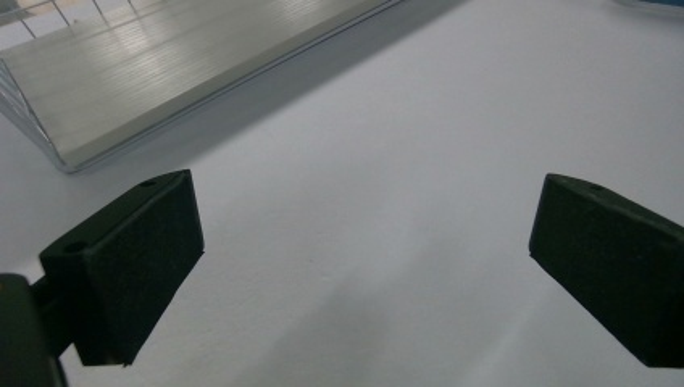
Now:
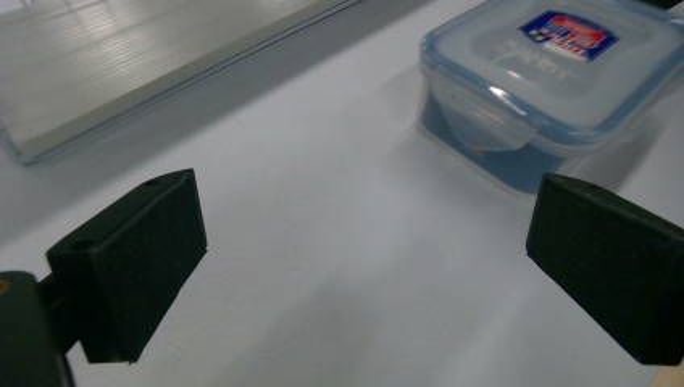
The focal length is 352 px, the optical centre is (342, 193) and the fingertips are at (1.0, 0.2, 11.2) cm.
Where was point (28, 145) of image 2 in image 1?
[71, 155]
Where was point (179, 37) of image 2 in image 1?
[209, 51]
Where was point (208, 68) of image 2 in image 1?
[237, 79]
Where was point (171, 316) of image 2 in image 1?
[203, 318]
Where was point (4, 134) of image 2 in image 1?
[49, 145]
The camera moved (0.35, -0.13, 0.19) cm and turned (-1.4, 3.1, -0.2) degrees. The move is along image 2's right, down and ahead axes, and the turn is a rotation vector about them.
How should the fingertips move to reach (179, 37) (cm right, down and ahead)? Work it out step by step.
Same point in image 1: (209, 51)
Lens distortion: small
Corrected for the turn = (209, 51) rotated by (1.4, -3.1, 0.2) degrees = (186, 37)
Parallax in x = 186 − 179 = 7 px, too small to triangulate
Depth ≈ 23.3 cm
Right of the camera ≈ -10.9 cm
Down from the camera ≈ -10.5 cm
Offset = (right, down, depth) − fingertips = (-10.9, -10.5, 23.3) − (1.0, 0.2, 11.2) = (-11.9, -10.7, 12.1) cm
Is that point where the fingertips would close? no
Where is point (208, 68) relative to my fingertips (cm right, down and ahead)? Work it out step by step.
Same point in image 1: (237, 79)
Lens distortion: small
Corrected for the turn = (237, 79) rotated by (1.4, -3.1, 0.2) degrees = (215, 67)
Parallax in x = 215 − 208 = 7 px, too small to triangulate
Depth ≈ 22.5 cm
Right of the camera = (x − centre x) × depth / focal length = (208 − 342) × 22.5 / 352 = -8.6 cm
Down from the camera = (y − centre y) × depth / focal length = (68 − 193) × 22.5 / 352 = -8.0 cm
Offset = (right, down, depth) − fingertips = (-8.6, -8.0, 22.5) − (1.0, 0.2, 11.2) = (-9.6, -8.2, 11.3) cm
Is that point where the fingertips would close? no
